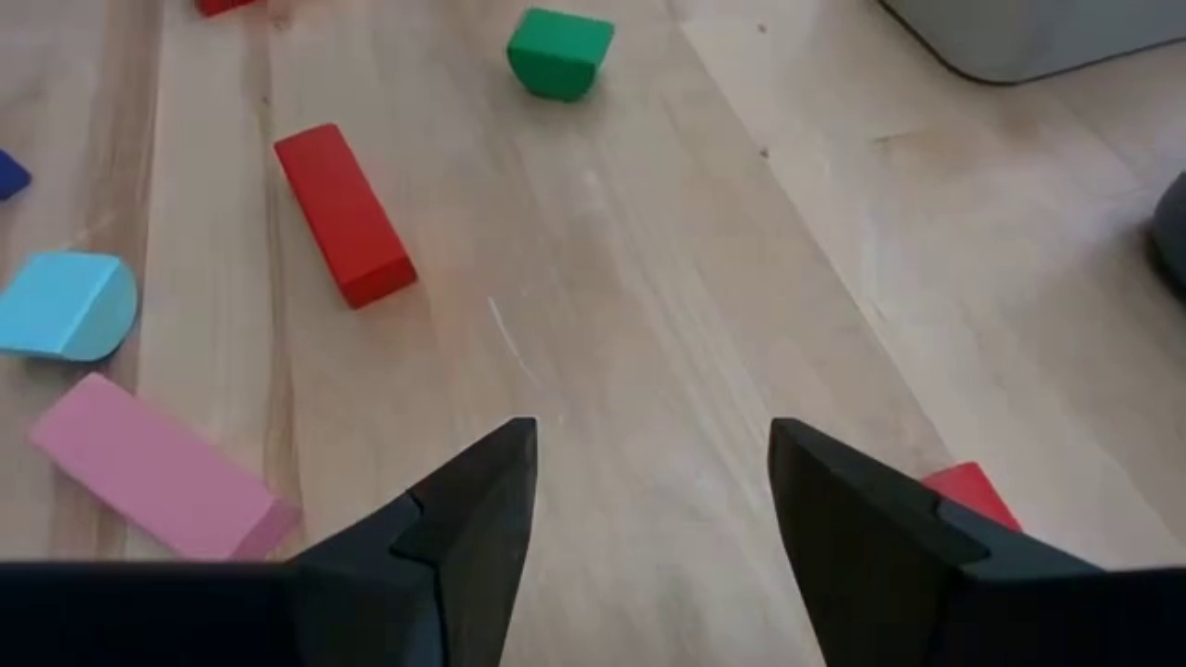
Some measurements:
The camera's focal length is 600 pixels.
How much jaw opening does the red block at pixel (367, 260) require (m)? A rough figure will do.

Somewhere near 0.02 metres.

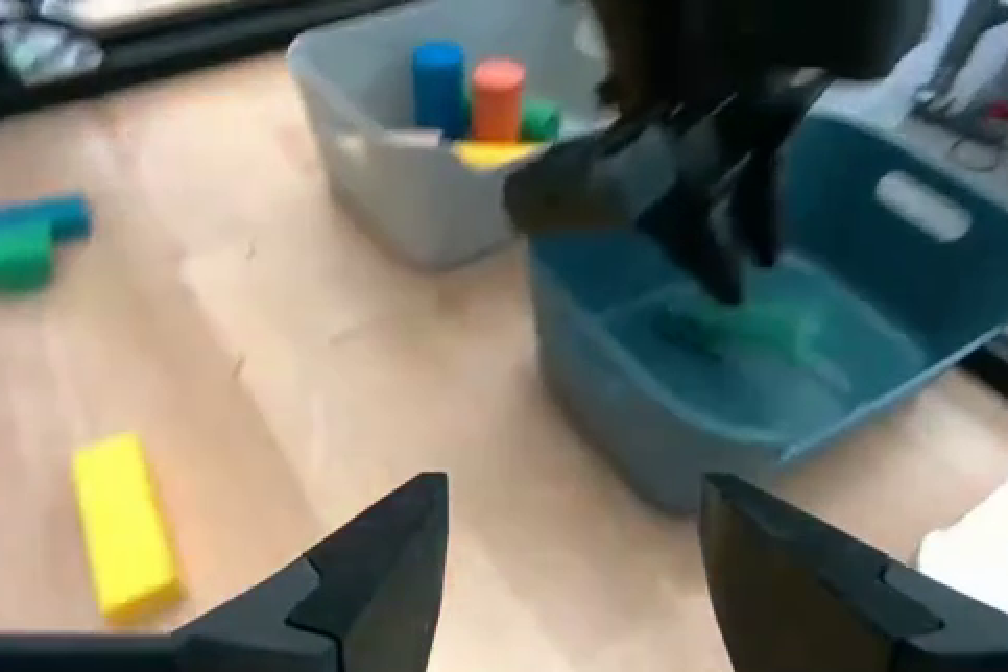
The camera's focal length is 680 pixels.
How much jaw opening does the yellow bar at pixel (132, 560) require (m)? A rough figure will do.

Somewhere near 0.03 metres.

